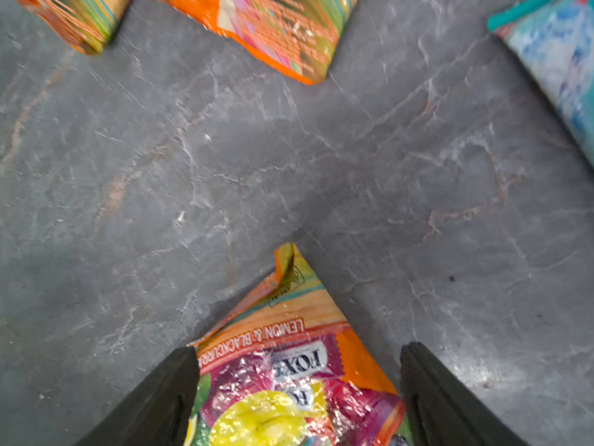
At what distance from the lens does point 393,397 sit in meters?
0.121

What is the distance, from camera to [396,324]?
0.433ft

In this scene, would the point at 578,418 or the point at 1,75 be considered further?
the point at 1,75

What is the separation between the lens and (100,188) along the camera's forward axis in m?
0.187

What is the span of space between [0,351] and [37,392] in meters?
0.050

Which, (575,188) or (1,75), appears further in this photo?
(1,75)

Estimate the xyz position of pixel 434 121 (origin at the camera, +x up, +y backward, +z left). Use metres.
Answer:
(0.045, -0.125, -0.065)

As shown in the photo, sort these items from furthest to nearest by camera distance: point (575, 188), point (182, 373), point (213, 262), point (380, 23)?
1. point (213, 262)
2. point (380, 23)
3. point (575, 188)
4. point (182, 373)

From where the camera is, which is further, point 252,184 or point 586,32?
point 252,184

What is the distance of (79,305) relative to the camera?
194 millimetres

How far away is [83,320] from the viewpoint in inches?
7.60

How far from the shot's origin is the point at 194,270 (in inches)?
6.51

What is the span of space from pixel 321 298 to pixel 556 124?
12.3 cm

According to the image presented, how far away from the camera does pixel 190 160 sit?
16.5 centimetres

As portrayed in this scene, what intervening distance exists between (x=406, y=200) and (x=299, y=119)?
68 millimetres

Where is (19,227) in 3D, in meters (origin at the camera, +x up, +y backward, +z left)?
(-0.003, -0.212, 0.218)

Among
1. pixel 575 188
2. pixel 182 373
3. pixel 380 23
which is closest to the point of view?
pixel 182 373

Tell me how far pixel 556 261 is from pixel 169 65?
0.744ft

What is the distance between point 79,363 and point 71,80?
191mm

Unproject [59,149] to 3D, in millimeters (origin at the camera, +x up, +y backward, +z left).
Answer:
(51, -199, 177)

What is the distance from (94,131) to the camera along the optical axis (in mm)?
188

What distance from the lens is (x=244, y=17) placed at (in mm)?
140

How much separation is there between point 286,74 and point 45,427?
28.9cm
